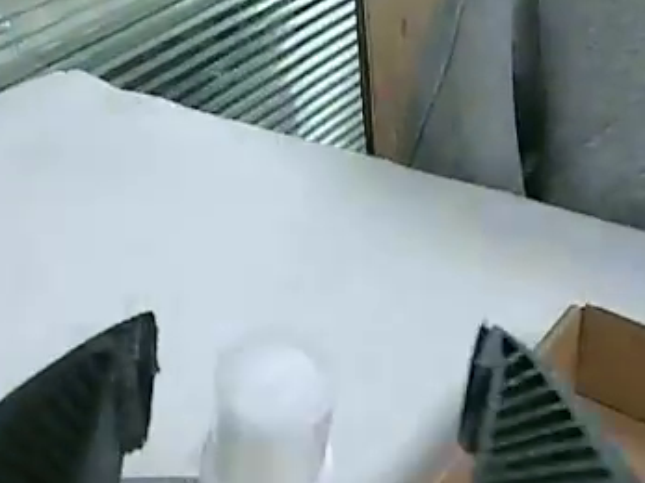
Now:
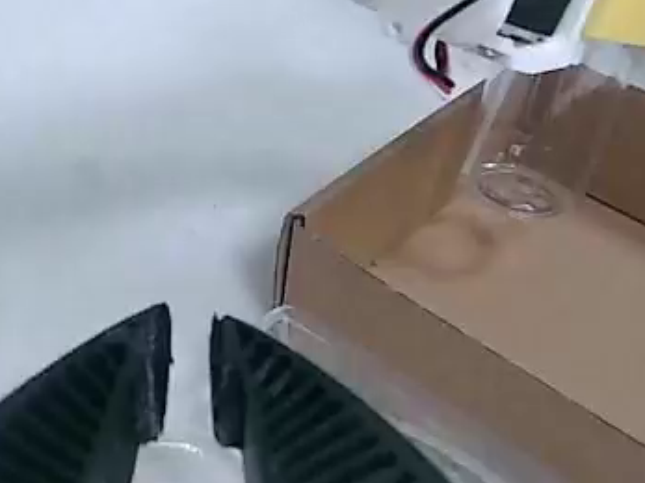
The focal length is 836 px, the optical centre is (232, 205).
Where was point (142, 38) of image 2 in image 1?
[233, 313]
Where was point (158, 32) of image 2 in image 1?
[246, 304]
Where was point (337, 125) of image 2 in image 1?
[414, 381]
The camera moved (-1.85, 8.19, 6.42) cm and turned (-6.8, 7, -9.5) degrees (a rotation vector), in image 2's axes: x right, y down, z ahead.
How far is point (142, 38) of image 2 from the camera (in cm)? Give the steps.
Same point in image 1: (233, 313)
Lens distortion: small
Corrected for the turn = (233, 313) rotated by (6.8, -7, 9.5) degrees = (121, 204)
Parallax in y = 204 - 38 = 166 px
Pixels from centre = 204 - 205 = -1 px
Depth = (focal length * move down - pixels from centre * move ahead) / parallax = (836 * 8.19 - (-1) * 6.42) / 166 = (6846.84 - (-6.42)) / 166 = 6853.26 / 166 = 41.3 cm
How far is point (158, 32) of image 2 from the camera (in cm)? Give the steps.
Same point in image 1: (246, 304)
Lens distortion: small
Corrected for the turn = (246, 304) rotated by (6.8, -7, 9.5) degrees = (136, 197)
Parallax in y = 197 - 32 = 165 px
Pixels from centre = 197 - 205 = -8 px
Depth = (focal length * move down - pixels from centre * move ahead) / parallax = (836 * 8.19 - (-8) * 6.42) / 165 = (6846.84 - (-51.36)) / 165 = 6898.2 / 165 = 41.8 cm
